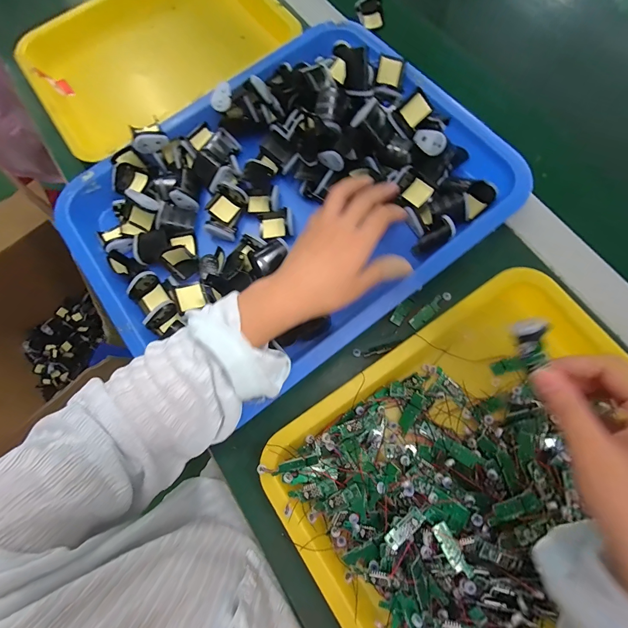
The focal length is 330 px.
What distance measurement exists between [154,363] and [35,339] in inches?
41.08

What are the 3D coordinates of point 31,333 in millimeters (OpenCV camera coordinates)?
(-862, 61, 1004)

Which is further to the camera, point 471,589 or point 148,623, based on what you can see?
point 471,589

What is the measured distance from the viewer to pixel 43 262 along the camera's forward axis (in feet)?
3.020

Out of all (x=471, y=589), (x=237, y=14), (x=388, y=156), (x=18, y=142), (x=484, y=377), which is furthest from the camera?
(x=18, y=142)

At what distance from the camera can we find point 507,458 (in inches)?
11.28

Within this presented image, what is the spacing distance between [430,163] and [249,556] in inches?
17.10

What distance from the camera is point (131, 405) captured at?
9.87 inches

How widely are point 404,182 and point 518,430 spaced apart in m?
0.273

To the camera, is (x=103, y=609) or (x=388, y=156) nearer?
(x=103, y=609)

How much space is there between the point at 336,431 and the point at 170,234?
0.919ft

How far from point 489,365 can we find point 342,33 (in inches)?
17.17

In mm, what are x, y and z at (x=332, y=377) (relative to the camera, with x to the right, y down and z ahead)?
(19, 67, 349)

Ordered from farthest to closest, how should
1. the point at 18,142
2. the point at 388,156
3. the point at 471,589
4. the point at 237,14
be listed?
the point at 18,142 → the point at 237,14 → the point at 388,156 → the point at 471,589

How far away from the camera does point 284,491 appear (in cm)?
28.3

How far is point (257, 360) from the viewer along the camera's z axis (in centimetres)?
25.7

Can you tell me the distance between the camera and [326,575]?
0.267 metres

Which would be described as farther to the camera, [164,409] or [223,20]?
[223,20]

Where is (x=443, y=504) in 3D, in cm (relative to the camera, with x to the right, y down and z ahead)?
(10.4, 15.4, 26.6)

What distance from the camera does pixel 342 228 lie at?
27.2cm

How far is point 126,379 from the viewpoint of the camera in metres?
0.259

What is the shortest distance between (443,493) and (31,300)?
1.168 meters

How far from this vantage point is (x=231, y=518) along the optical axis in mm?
355
